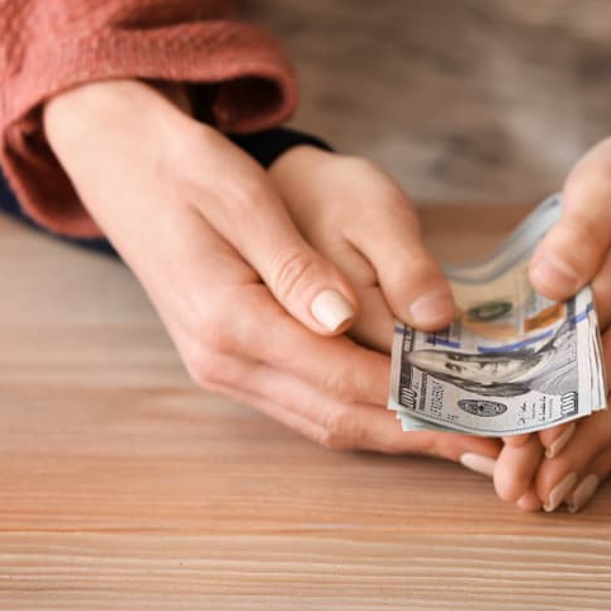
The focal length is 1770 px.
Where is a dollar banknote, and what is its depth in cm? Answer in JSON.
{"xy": [501, 350], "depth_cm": 58.5}
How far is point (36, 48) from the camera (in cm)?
62.2
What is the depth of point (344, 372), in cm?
55.7
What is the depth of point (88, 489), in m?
0.567
